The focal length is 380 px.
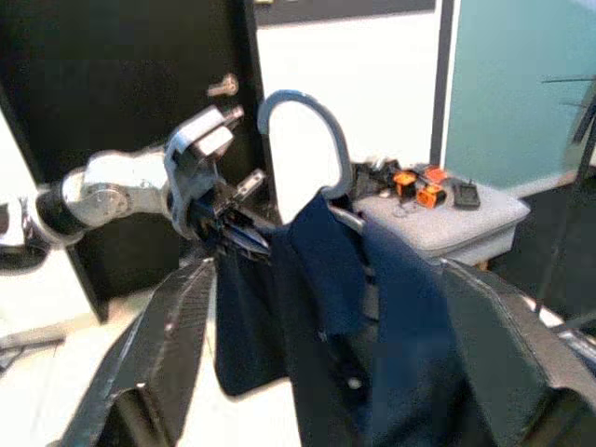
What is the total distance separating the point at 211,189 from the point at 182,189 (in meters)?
0.028

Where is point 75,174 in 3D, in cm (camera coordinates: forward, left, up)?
(38.9, 23.2, 4.4)

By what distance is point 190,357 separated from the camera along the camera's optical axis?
0.084 metres

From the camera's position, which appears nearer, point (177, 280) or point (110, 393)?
point (110, 393)

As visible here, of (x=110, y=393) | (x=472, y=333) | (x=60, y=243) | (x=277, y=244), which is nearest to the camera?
(x=110, y=393)

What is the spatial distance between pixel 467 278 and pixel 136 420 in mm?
80

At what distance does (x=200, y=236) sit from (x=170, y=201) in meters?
0.045

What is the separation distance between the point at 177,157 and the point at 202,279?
233mm

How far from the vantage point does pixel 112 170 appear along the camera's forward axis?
381 mm

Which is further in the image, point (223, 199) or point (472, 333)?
point (223, 199)

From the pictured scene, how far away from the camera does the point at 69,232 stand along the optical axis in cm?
40.4

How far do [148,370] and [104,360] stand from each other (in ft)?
0.037

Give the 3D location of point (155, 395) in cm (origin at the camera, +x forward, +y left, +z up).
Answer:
(6.8, 2.6, -3.3)

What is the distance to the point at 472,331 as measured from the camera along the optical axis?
9.1cm

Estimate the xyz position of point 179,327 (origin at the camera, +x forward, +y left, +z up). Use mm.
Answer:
(81, 26, -24)

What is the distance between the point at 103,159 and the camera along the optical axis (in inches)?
15.33

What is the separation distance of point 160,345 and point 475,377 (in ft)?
0.240

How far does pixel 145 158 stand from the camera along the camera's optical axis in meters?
0.390

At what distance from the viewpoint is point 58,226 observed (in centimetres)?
39.4

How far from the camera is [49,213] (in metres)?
0.386

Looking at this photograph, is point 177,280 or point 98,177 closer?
point 177,280

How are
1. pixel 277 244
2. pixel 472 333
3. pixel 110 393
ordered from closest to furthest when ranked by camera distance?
pixel 110 393, pixel 472 333, pixel 277 244

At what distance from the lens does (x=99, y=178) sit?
0.376 m
